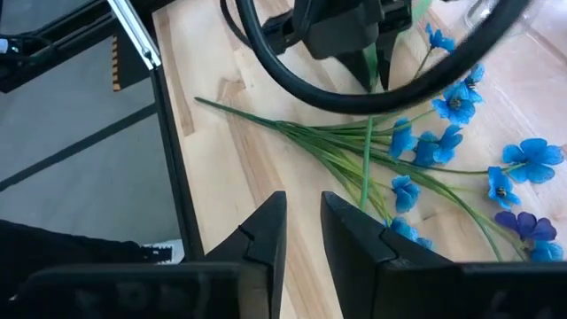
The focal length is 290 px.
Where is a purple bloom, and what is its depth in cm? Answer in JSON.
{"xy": [534, 229], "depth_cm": 21.1}
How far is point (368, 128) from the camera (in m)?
0.276
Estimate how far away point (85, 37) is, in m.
0.434
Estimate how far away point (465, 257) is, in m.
0.222
